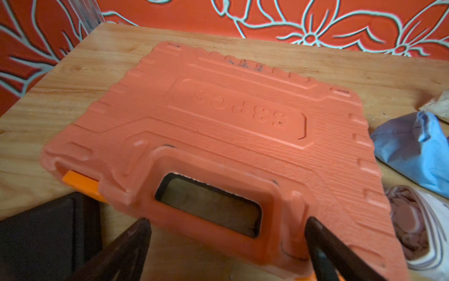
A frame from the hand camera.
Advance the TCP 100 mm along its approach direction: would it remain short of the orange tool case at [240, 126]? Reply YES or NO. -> NO
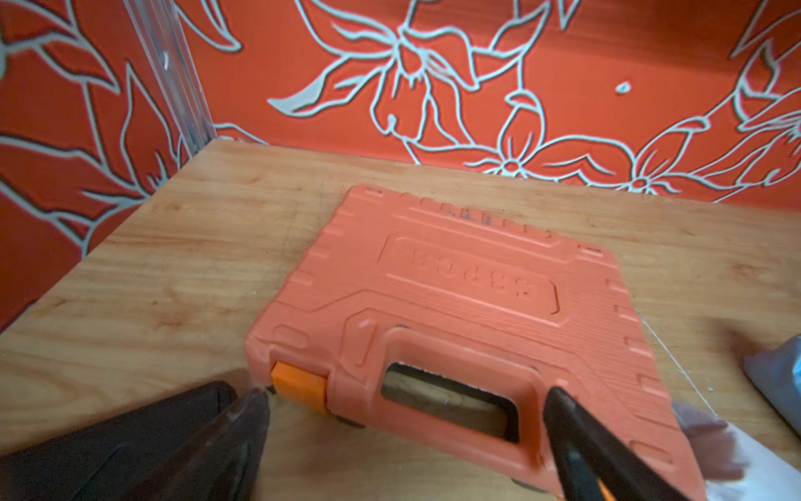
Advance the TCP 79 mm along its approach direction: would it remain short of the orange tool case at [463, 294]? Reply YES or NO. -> YES
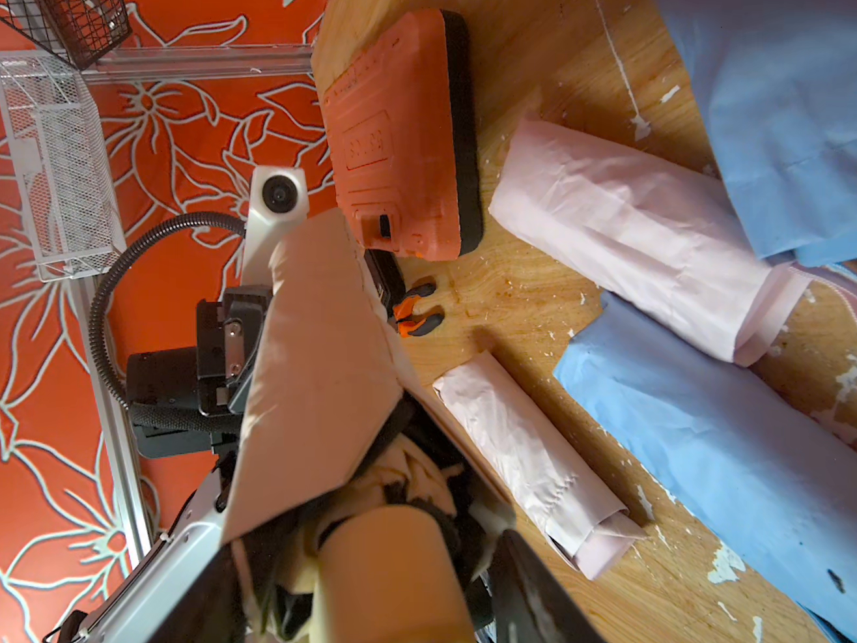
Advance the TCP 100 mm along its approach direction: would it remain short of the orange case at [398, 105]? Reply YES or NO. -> YES
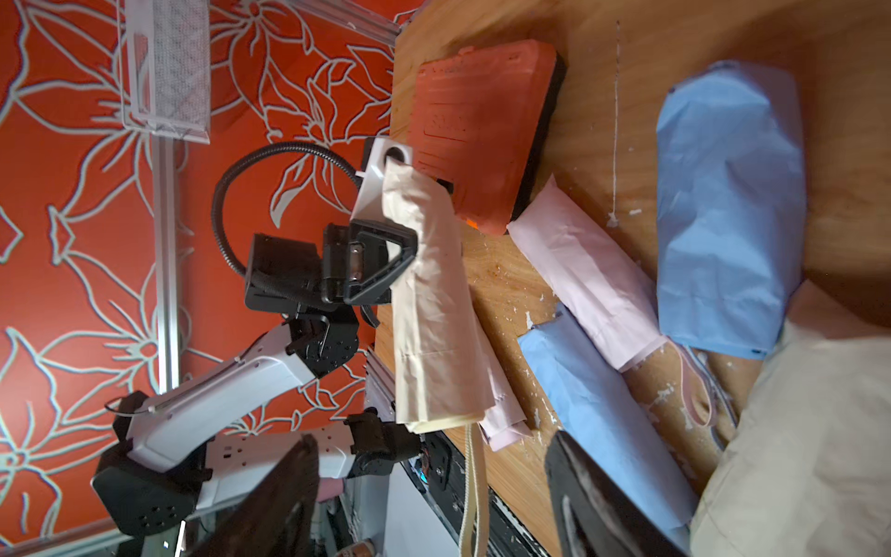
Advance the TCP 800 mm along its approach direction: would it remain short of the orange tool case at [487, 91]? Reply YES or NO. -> NO
